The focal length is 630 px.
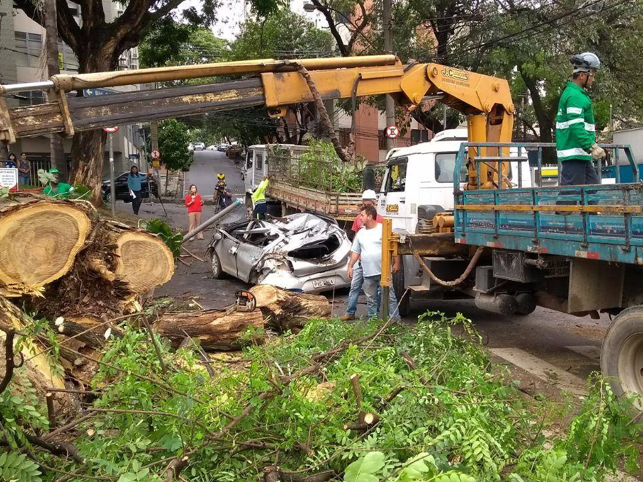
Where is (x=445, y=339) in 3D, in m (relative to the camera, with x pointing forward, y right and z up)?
(4.32, 0.86, -0.68)

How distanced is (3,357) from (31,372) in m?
0.23

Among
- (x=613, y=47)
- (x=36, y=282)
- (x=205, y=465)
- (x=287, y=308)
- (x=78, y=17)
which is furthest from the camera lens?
(x=78, y=17)

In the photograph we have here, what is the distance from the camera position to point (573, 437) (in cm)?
283

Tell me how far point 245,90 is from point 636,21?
59.3 ft

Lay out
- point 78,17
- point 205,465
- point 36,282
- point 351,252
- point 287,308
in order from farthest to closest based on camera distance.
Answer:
point 78,17, point 351,252, point 287,308, point 36,282, point 205,465

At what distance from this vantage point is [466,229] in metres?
7.32

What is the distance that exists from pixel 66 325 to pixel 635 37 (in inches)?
824

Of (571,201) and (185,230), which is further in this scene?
(185,230)

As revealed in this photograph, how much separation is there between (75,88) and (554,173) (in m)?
11.0

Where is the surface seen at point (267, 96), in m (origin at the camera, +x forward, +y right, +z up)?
(6.30, -0.53, 1.44)

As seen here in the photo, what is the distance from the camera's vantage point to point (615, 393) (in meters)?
4.98

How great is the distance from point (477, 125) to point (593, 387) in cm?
556

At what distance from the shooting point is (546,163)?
2481 cm

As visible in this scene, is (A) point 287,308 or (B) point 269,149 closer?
(A) point 287,308

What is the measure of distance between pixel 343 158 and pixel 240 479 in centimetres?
448

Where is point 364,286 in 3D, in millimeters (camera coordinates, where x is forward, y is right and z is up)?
(8156, 563, -586)

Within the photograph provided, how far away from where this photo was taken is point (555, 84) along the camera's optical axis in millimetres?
19637

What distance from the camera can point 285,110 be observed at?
6.62 meters

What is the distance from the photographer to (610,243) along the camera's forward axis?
487cm

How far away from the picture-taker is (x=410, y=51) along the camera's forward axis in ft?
70.4

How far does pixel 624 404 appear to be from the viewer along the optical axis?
308 centimetres
